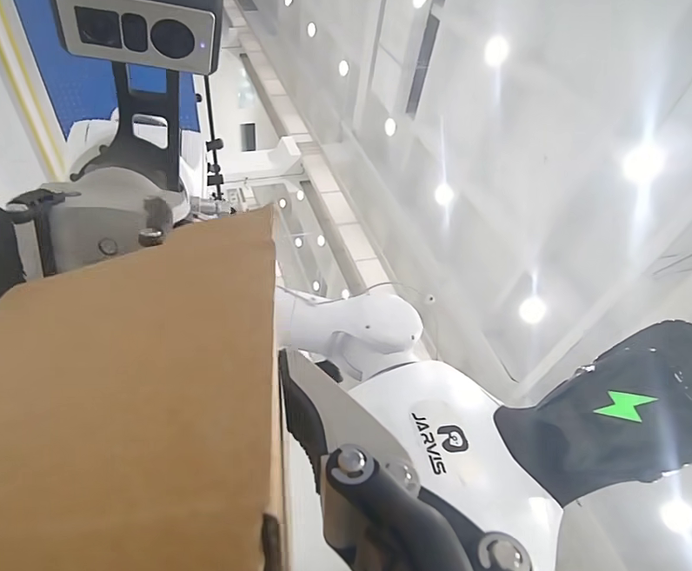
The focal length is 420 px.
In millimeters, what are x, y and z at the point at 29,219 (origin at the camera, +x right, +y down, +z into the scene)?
(-129, -28, 162)

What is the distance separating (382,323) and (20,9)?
290.1 cm

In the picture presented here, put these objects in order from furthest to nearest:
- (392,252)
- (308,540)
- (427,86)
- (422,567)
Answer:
(392,252) → (427,86) → (308,540) → (422,567)

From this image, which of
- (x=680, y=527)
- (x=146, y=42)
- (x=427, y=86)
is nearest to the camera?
(x=146, y=42)

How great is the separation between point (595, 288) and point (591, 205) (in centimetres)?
82.7

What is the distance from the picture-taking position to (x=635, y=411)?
47.2cm

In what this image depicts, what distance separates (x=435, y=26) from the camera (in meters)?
5.500

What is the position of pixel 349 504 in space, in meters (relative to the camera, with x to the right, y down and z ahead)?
(0.001, 0.043, 0.078)

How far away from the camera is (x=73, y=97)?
8.532ft

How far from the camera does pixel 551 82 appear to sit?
177.38 inches

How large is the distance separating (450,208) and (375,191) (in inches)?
58.42

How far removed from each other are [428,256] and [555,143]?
203.0 centimetres

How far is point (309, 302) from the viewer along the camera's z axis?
2.175ft

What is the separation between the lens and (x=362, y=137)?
6.916 metres

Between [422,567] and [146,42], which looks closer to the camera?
[422,567]

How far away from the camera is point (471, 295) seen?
18.527 ft

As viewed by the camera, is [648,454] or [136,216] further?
[648,454]

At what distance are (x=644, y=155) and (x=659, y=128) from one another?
23.3 centimetres

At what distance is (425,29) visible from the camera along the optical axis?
554.5 cm

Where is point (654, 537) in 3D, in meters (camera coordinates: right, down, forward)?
(3.031, 2.421, 3.818)

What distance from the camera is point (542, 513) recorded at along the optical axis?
1.467 ft

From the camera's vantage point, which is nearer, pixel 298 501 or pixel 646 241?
pixel 298 501

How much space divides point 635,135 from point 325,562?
4724 mm
